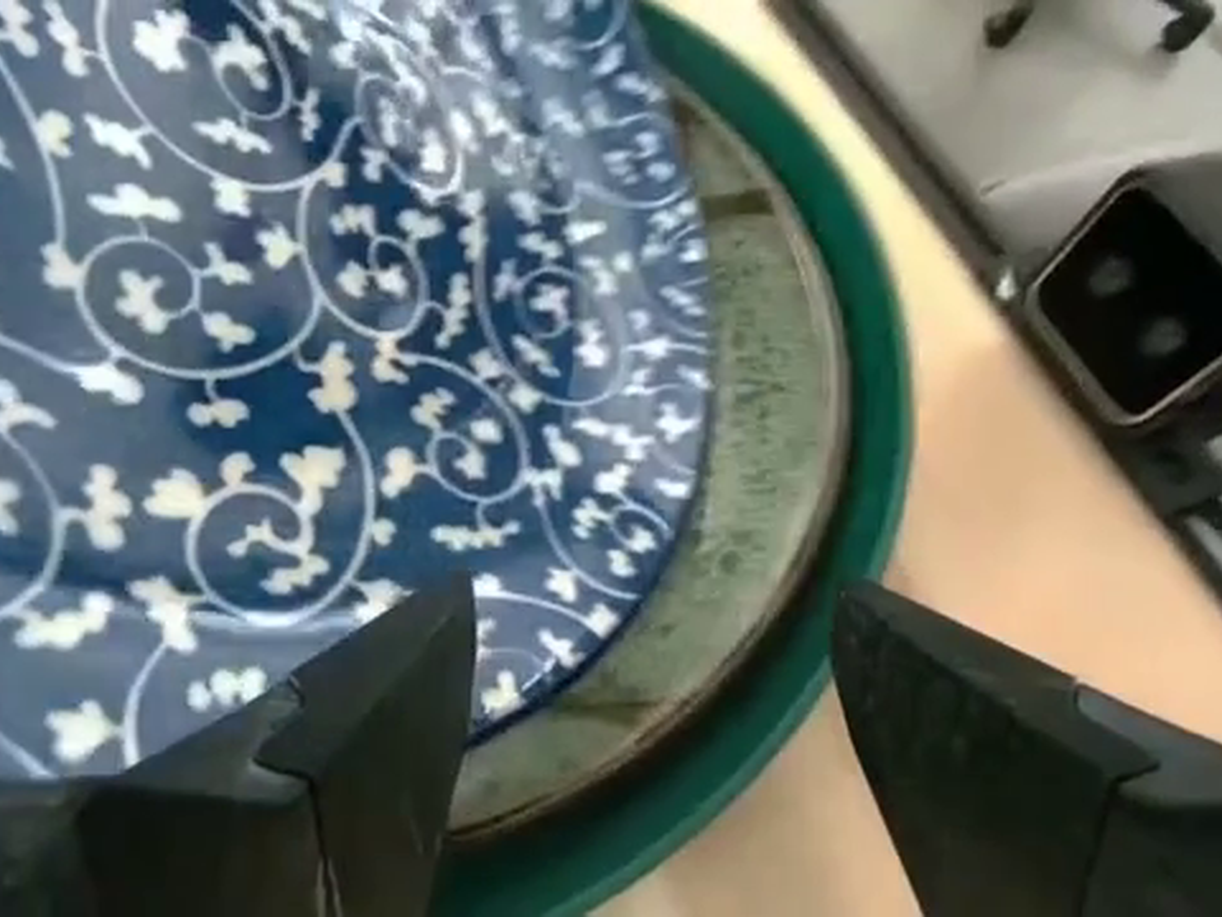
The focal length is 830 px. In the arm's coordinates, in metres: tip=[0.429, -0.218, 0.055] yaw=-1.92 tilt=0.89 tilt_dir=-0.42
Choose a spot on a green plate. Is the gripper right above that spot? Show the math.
Green plate: pixel (553, 867)
Spot straight below the gripper: (622, 685)
Offset right in the picture ≈ -0.011 m
Offset up in the picture ≈ -0.028 m
Picture right, in the arm's axes = (cos(yaw), sin(yaw)) = (cos(-1.92), sin(-1.92)) = (-0.342, -0.940)
Picture up, in the arm's axes = (-sin(yaw), cos(yaw)) = (0.940, -0.342)
Move = offset right × picture right + offset up × picture up = -0.011 × (-0.342, -0.940) + (-0.028) × (0.940, -0.342) = (-0.023, 0.020) m
New position = tip + move = (0.429, -0.218) + (-0.023, 0.020) = (0.406, -0.198) m
Distance to move = √((-0.023)² + 0.020²) = 0.030 m
Lined up (within 0.02 m)? 0.030 ≥ 0.02, so no
